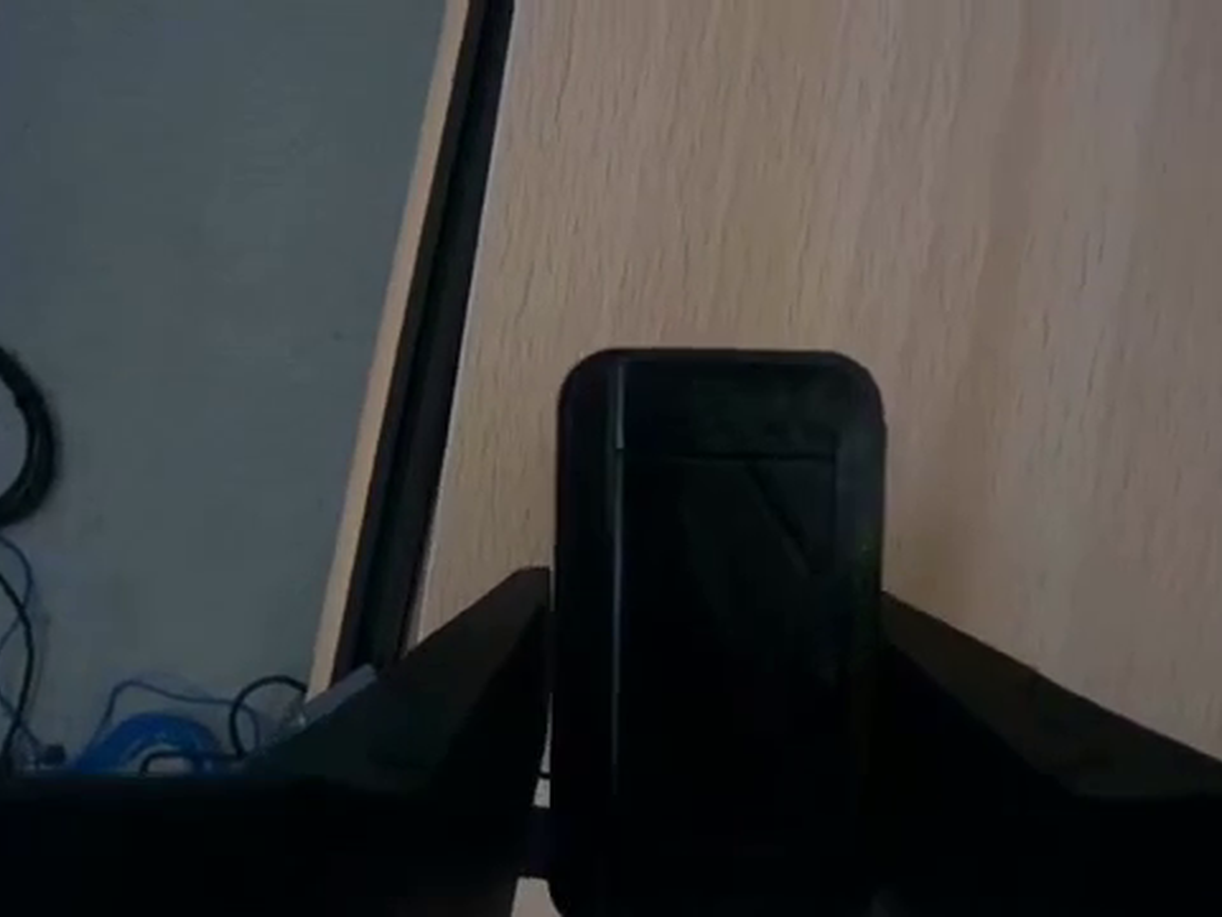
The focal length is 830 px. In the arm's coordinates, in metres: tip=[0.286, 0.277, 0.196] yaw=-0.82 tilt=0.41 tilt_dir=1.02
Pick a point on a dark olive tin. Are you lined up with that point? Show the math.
Dark olive tin: at (726, 587)
Spot straight below the gripper: (692, 609)
Error right in the picture ≈ 0.004 m
Error up in the picture ≈ 0.006 m
Picture right, in the arm's axes = (cos(yaw), sin(yaw)) = (cos(-0.82), sin(-0.82)) = (0.682, -0.731)
Picture up, in the arm's axes = (-sin(yaw), cos(yaw)) = (0.731, 0.682)
Move = error right · picture right + error up · picture up = 0.004 · (0.682, -0.731) + 0.006 · (0.731, 0.682) = (0.007, 0.001) m
Goal = tip + move = (0.286, 0.277) + (0.007, 0.001) = (0.293, 0.278) m
Distance to move = √(0.007² + 0.001²) = 0.007 m
Lined up (within 0.02 m)? 0.007 < 0.02, so yes
